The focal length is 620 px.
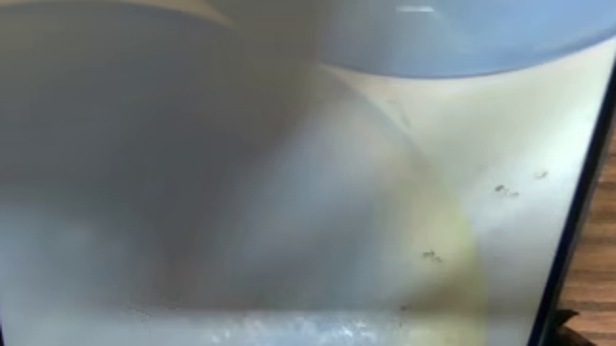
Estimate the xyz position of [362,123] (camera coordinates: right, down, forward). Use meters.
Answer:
(0.006, -0.006, 0.071)

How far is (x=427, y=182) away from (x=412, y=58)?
1.6 centimetres

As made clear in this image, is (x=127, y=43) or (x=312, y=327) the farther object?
(x=312, y=327)

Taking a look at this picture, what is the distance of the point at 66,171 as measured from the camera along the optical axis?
0.071 metres

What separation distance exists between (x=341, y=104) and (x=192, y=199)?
2.1 cm

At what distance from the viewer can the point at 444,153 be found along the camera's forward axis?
0.074 metres

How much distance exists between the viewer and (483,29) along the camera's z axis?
6.7 cm

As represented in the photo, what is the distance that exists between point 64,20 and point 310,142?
0.030m

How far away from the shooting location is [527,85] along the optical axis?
7.1 cm

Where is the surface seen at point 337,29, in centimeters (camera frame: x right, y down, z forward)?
(0.3, -1.5, 6.5)

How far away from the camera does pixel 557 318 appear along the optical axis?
9.9 cm

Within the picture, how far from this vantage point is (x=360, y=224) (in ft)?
0.254

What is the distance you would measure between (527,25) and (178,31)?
3.7 centimetres

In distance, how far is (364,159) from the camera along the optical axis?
7.3 centimetres

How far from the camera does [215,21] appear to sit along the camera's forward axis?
2.51 inches

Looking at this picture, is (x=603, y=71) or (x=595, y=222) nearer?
(x=603, y=71)

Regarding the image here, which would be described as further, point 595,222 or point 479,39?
point 595,222

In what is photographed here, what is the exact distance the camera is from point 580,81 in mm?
71

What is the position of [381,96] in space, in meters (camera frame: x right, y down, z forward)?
(0.008, -0.009, 0.070)
